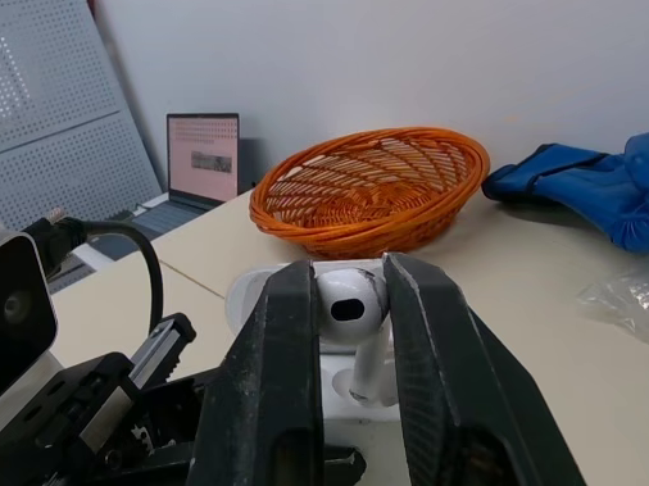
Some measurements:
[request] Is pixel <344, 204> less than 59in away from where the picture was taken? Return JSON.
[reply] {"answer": true}
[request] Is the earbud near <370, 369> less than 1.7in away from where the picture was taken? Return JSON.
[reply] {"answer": false}
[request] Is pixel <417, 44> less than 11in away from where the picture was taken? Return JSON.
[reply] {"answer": false}
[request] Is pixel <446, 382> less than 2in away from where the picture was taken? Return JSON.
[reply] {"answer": false}
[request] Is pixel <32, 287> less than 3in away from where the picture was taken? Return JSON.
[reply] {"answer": false}
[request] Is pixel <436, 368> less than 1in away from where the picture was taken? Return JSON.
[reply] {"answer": false}
